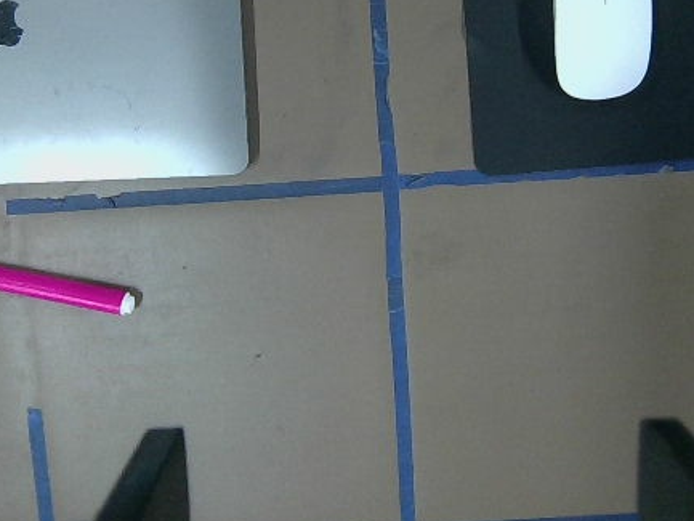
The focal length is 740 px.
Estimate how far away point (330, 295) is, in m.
0.490
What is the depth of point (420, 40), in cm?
47.3
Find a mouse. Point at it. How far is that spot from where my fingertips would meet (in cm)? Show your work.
Where the fingertips would meet: at (409, 445), depth ≈ 16.0 cm
Mouse: at (600, 2), depth ≈ 44.6 cm
Forward = object depth - fingertip depth = 44.6 - 16.0 = 28.6 cm
Right of the fingertips ≈ 13.4 cm
Down from the fingertips ≈ -15.9 cm
Straight-line distance = sqrt(forward^2 + right^2 + down^2) = sqrt(28.6^2 + 13.4^2 + (-15.9)^2) = 35.4 cm
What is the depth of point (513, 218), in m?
0.484
